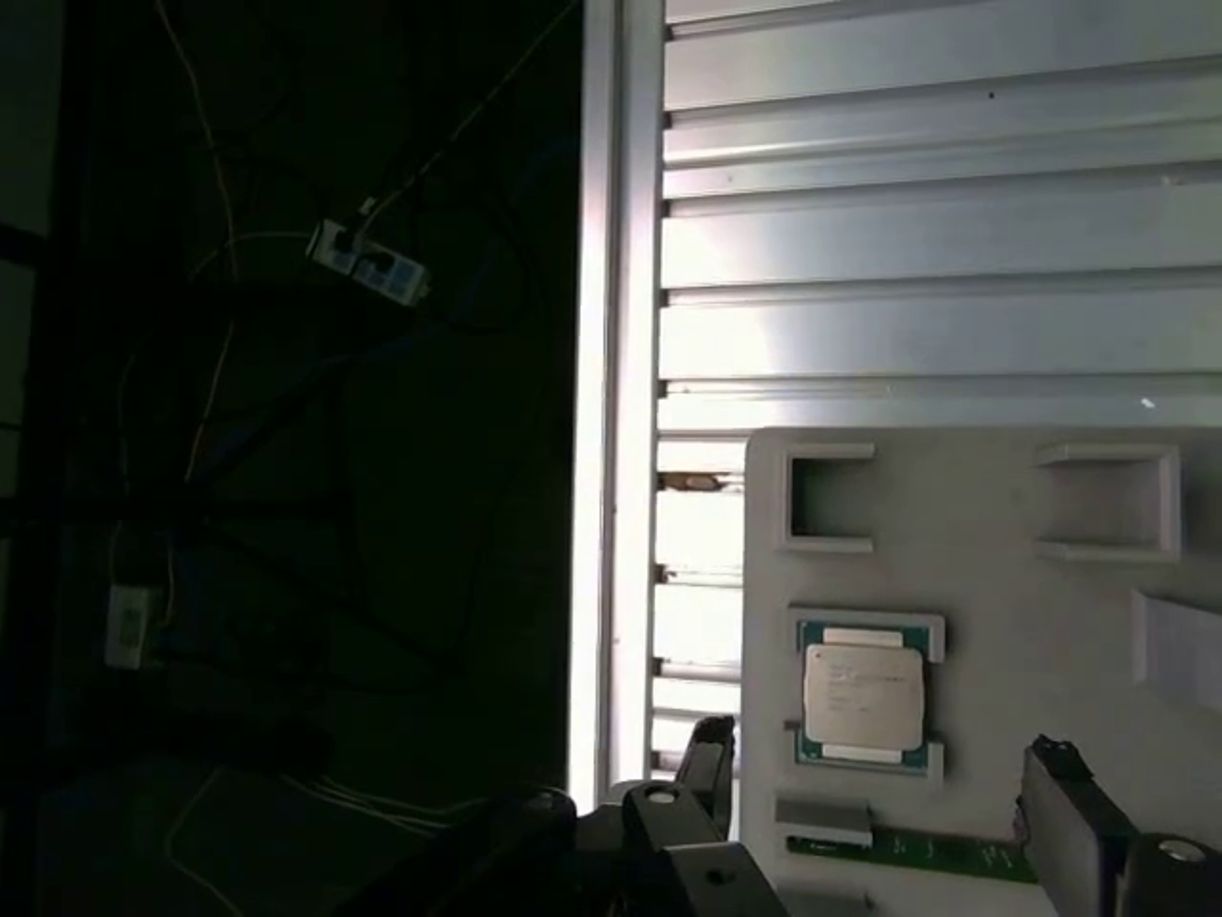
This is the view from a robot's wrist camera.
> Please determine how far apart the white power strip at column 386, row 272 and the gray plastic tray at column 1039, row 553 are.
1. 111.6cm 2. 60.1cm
1. 111.6cm
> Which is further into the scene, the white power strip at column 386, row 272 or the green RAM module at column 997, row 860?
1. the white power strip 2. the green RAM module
1. the white power strip
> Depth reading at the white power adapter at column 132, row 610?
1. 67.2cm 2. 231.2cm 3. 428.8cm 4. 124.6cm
4. 124.6cm
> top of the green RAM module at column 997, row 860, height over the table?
2.7cm
